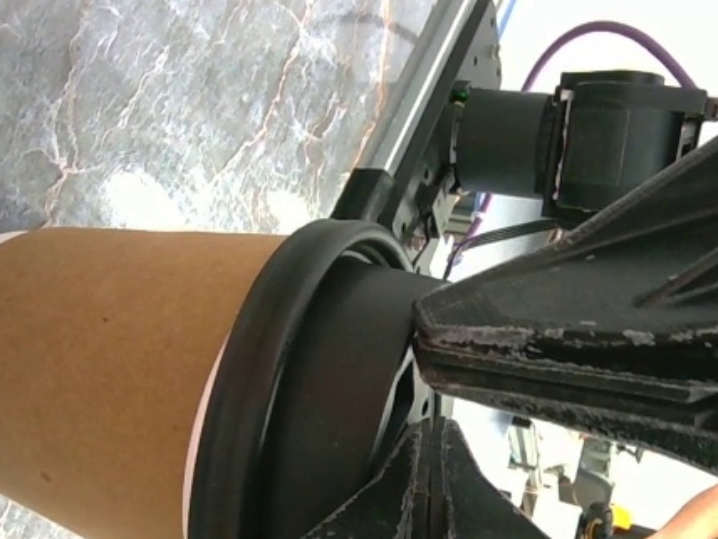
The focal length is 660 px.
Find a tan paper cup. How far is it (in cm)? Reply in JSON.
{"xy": [59, 351], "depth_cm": 11.5}
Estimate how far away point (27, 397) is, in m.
0.12
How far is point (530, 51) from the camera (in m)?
0.58
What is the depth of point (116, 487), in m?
0.11
